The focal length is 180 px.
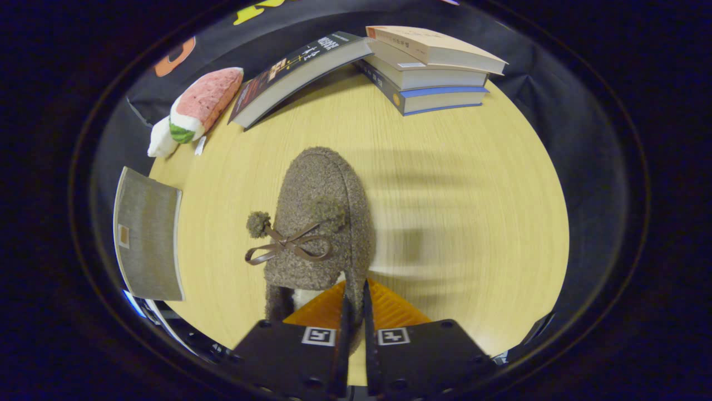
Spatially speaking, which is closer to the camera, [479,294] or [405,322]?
[405,322]

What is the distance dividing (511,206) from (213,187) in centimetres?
44.4

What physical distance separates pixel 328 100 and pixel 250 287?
33.6 centimetres

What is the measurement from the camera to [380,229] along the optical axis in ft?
0.586

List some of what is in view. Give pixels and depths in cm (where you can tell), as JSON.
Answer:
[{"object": "fuzzy brown shoe", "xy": [322, 223]}, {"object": "leaning book", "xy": [297, 75], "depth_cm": 18.1}, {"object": "wooden table", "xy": [473, 211], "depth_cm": 17.5}, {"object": "grey box", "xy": [147, 233]}, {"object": "toy watermelon slice", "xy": [197, 108]}]

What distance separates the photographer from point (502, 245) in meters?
0.158

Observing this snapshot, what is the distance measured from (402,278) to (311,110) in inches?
11.62

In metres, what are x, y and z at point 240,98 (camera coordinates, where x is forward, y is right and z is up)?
(0.230, -0.241, 0.241)

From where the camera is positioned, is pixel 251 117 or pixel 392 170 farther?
pixel 251 117

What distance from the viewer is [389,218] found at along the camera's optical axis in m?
0.181

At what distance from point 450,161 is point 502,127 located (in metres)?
0.161

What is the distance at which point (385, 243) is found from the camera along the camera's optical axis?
0.569 feet

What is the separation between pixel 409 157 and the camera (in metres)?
0.201

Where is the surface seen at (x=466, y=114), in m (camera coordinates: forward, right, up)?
(0.216, 0.169, 0.164)

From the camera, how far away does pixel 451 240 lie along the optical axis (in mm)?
167

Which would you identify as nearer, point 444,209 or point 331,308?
point 331,308

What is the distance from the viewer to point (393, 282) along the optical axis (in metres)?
0.159

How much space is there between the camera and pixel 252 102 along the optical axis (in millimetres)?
197
